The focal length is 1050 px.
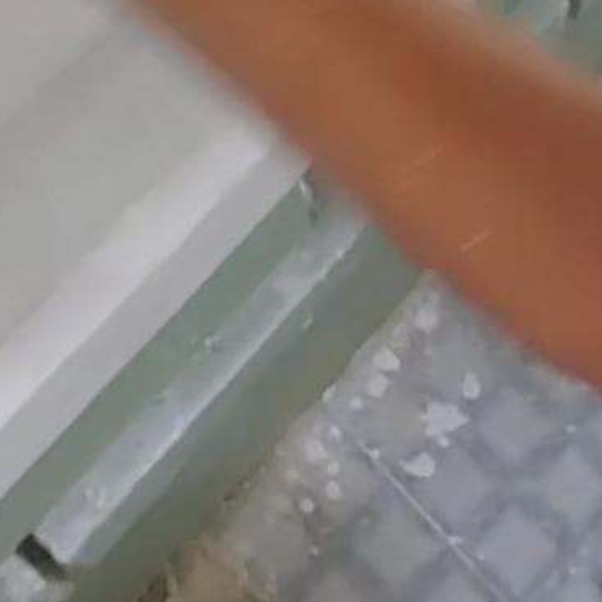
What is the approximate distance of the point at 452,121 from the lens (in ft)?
0.730

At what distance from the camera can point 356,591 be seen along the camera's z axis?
4.243ft

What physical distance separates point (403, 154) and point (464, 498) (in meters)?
1.139

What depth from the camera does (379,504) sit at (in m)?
1.316

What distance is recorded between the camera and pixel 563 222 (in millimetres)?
236

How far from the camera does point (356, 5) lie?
210 mm

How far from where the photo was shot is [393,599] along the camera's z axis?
4.228 ft

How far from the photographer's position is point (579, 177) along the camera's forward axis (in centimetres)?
24.4

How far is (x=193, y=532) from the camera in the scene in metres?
1.305

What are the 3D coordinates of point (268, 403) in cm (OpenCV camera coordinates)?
(-3.8, 12.3, 133.1)

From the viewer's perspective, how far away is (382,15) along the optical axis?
0.702 ft

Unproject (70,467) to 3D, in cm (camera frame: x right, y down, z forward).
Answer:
(-16.9, 12.1, 82.3)

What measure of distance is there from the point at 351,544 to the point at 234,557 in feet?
0.463

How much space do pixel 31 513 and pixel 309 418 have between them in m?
0.573

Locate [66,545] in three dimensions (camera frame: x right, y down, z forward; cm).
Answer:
(-17.0, 17.5, 81.7)

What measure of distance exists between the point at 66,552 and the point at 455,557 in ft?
2.002

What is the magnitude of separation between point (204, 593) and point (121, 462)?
20.91 inches

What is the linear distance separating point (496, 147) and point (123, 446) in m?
0.639
